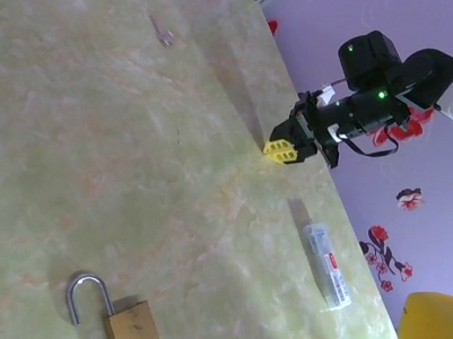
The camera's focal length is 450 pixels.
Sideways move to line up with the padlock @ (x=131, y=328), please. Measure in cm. Left by 4.3 cm
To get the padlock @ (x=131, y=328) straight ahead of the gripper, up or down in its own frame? Down
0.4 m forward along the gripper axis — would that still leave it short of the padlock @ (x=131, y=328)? No
